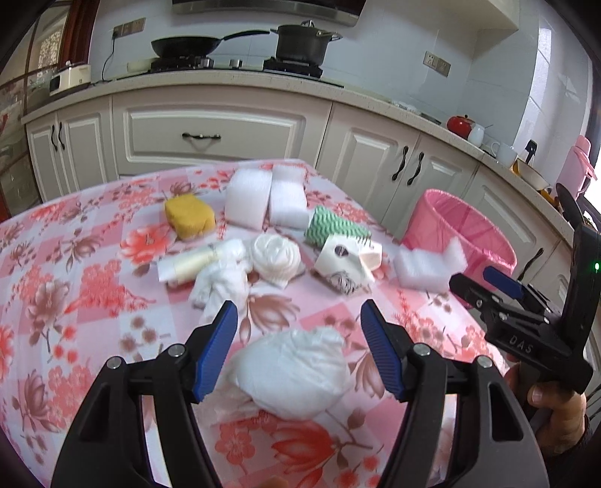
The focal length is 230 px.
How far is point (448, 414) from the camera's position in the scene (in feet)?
0.50

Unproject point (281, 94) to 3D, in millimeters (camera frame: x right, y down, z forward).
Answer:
(-47, -417, 531)

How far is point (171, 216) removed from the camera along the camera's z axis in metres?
0.25

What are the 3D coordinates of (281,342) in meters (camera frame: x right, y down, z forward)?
(-0.011, 0.059, 0.133)

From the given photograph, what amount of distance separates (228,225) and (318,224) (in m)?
0.12

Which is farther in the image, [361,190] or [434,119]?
[434,119]

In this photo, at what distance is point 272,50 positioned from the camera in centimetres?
82.5

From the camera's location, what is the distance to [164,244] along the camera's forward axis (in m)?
0.25

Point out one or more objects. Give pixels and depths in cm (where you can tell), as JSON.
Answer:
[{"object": "crumpled white plastic bag", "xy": [297, 375], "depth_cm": 12.2}, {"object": "floral tablecloth", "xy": [68, 263]}, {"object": "green zigzag cloth", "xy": [334, 227], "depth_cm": 28.0}, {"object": "yellow sponge", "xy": [190, 218], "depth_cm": 25.0}]

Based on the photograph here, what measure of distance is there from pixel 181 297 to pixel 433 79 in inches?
57.71

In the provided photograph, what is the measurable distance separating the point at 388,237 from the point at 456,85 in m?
1.30

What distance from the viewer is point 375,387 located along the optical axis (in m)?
0.18

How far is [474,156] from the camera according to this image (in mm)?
597

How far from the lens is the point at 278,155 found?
664 mm

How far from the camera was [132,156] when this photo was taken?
0.62 m

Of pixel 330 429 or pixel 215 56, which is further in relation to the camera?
pixel 215 56

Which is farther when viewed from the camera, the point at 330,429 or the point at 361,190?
the point at 361,190

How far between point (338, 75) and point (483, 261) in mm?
1109
